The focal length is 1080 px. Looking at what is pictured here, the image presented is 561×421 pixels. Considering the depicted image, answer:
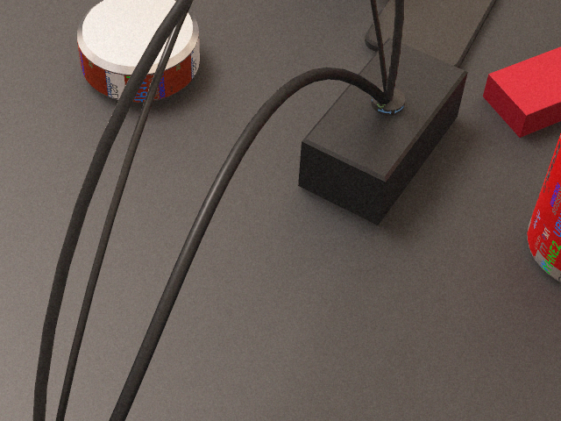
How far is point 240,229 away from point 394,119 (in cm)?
12.1

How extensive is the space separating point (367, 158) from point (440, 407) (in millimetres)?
159

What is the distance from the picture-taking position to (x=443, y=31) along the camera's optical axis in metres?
0.805

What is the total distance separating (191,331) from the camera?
0.643 meters

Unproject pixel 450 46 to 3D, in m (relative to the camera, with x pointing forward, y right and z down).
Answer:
(0.795, 0.125, -0.121)

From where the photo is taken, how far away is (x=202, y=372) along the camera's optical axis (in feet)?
2.053

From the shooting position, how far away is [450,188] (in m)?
0.720

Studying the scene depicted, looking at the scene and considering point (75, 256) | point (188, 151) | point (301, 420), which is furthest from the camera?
point (188, 151)

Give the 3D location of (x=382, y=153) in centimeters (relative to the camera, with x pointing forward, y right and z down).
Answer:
(67.3, 6.4, -3.5)

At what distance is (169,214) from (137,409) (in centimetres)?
14.1

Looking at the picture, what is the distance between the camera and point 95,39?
2.448 feet

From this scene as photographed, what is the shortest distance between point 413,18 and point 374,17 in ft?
0.499

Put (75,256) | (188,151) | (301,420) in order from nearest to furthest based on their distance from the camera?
(301,420), (75,256), (188,151)

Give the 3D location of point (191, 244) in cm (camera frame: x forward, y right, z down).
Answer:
(51.2, -4.2, 1.6)

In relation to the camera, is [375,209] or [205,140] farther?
[205,140]

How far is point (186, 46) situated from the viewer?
0.746 metres

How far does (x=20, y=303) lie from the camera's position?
65.1 cm

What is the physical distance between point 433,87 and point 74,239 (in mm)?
337

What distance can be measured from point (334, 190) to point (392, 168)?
0.047m

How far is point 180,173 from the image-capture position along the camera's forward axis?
72.0 centimetres

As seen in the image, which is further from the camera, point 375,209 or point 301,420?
point 375,209

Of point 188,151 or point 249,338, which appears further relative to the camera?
point 188,151

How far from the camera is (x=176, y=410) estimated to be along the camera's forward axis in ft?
2.001
